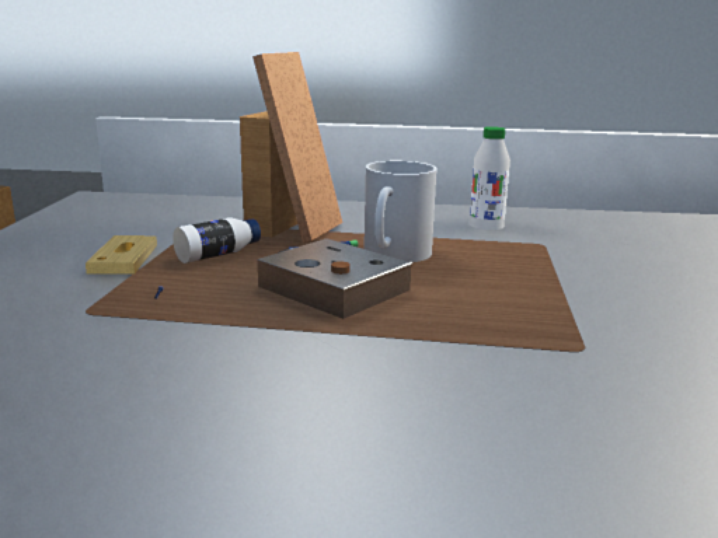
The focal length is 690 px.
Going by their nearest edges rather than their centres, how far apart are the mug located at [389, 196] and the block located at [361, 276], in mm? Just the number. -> 25
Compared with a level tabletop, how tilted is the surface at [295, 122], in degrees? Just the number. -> 74
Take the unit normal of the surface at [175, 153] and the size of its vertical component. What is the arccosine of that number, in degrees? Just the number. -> 90
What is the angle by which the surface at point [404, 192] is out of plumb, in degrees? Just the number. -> 0
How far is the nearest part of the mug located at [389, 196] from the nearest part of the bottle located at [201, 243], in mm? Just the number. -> 129
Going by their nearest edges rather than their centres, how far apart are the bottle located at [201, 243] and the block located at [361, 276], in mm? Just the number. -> 93
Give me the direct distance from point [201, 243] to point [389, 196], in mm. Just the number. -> 225
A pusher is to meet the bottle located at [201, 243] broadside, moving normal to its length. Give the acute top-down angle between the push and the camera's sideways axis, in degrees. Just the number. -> 49
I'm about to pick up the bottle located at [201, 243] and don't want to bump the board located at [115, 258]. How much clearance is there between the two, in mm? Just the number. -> 32
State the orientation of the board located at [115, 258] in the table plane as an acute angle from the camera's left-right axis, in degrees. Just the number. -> 88
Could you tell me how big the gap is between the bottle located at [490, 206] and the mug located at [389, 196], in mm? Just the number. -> 123
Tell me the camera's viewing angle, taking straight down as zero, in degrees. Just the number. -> 70
